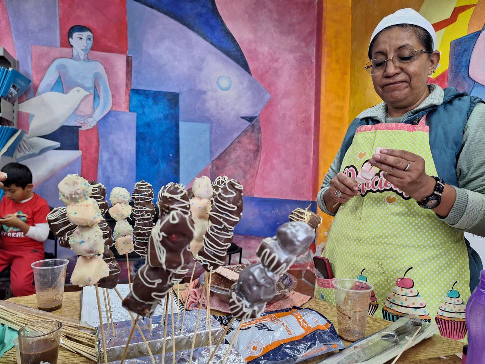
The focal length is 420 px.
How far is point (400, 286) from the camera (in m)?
0.991
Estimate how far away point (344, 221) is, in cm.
112.7
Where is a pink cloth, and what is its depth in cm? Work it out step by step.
Position in the image: (224, 306)
Opposite edges: (182, 298), (308, 301)
Size in pixels = sqrt((308 - 182)**2 + (301 - 298)**2) = 126 px
Actual size ~ 29.1 cm
Distance from the camera = focal length * actual size / size in pixels = 420 * 29.1 / 126 = 97.0 cm
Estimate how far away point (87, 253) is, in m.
0.700
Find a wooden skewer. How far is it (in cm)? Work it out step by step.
Position in the image: (208, 309)
Opposite edges: (209, 272), (209, 353)
Size in pixels = 353 - 272 = 81 px
Actual size ~ 14.2 cm
Distance from the camera = focal length * actual size / size in pixels = 420 * 14.2 / 81 = 73.6 cm
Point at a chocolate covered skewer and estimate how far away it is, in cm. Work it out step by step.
Position in the image: (268, 270)
Opposite edges: (216, 348), (303, 222)
Size in pixels = sqrt((303 - 216)**2 + (348 - 222)**2) = 153 px
Actual size ~ 21.6 cm
Distance from the camera = focal length * actual size / size in pixels = 420 * 21.6 / 153 = 59.3 cm
